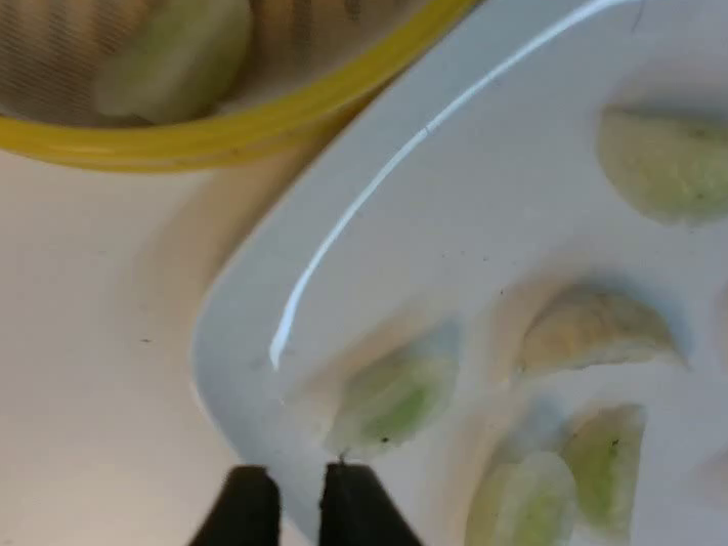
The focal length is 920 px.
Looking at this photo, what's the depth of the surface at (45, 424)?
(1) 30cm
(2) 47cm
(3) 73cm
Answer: 1
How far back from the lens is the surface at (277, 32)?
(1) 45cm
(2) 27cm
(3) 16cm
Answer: 2
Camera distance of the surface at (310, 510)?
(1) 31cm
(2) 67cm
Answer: 1
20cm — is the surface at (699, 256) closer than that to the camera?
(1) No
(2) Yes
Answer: 1
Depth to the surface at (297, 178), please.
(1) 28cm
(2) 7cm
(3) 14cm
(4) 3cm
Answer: 1
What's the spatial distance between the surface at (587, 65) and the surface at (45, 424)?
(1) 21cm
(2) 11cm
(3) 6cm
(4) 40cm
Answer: 1
